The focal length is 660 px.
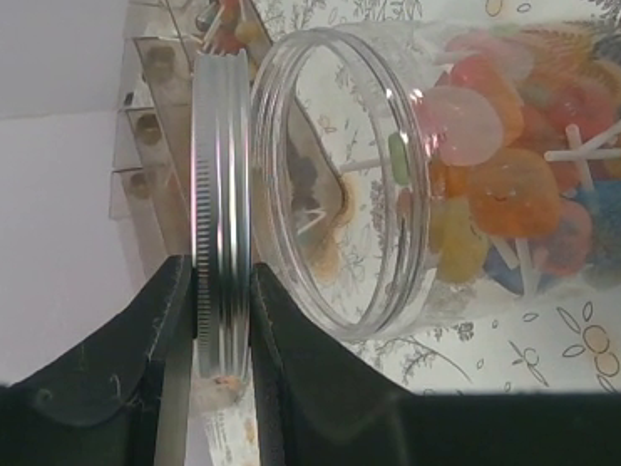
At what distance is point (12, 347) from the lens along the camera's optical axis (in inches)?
27.49

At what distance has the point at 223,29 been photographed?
1.464 feet

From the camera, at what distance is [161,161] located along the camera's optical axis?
625mm

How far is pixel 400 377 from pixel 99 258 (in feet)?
1.760

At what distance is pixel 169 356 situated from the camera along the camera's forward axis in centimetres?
9.2

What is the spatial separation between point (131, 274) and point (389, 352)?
50.6 centimetres

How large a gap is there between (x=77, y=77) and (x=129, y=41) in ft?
1.089

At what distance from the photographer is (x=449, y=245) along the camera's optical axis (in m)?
0.164

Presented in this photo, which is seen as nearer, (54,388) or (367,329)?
(54,388)

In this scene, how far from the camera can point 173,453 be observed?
0.092m

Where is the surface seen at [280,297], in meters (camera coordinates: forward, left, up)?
(0.117, 0.006, -0.011)

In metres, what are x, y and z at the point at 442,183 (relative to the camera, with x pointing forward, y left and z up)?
(0.158, -0.030, 0.012)

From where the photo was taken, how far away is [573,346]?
0.773 feet

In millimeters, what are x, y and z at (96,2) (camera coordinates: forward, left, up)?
(674, 231, 249)

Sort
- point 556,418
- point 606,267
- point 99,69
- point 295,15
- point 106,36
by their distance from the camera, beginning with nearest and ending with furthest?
point 556,418, point 606,267, point 295,15, point 106,36, point 99,69

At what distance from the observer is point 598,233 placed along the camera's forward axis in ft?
0.580

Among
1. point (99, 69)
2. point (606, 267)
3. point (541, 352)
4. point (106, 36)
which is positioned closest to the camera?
point (606, 267)

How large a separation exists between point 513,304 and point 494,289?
0.047 ft

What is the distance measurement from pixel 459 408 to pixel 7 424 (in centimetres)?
2.4

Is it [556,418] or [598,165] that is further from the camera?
[598,165]

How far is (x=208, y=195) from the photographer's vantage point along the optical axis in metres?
0.135

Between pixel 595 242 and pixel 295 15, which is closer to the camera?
pixel 595 242

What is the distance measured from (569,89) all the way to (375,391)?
0.396 ft
